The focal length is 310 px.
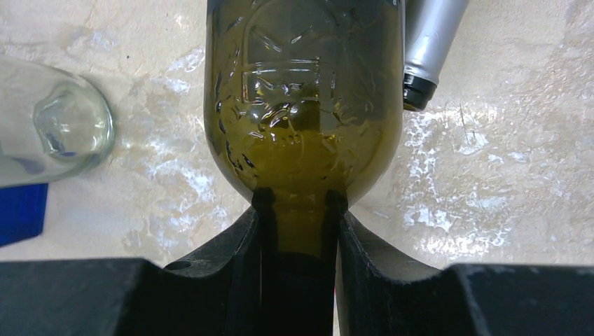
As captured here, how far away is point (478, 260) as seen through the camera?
0.629 ft

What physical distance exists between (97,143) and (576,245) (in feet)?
1.091

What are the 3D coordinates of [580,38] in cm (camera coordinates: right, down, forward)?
(15.5, -7.5, 16.8)

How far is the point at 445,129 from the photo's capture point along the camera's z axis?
0.188 m

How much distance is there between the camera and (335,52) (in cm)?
9.5

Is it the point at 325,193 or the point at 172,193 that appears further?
the point at 172,193

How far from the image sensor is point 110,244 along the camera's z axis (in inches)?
9.81

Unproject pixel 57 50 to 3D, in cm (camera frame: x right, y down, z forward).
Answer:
(-19.6, -9.8, 24.0)

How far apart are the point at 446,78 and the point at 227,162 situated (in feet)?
0.486

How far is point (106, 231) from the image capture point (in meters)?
0.248

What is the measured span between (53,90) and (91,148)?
46 mm

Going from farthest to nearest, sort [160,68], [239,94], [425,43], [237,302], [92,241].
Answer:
1. [92,241]
2. [160,68]
3. [425,43]
4. [239,94]
5. [237,302]

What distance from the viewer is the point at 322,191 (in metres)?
0.104

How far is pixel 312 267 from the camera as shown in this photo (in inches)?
4.28

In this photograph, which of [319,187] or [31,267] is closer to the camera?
[31,267]

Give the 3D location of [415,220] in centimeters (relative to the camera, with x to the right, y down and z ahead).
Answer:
(7.3, 3.2, 19.7)

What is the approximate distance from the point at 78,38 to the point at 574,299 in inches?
12.28

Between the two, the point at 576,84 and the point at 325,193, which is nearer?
the point at 325,193

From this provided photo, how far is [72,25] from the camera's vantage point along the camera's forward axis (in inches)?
9.25

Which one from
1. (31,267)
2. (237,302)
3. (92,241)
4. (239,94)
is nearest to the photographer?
(31,267)

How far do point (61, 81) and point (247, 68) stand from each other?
0.605ft

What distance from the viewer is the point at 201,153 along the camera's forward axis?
223 mm

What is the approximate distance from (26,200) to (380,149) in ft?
0.937
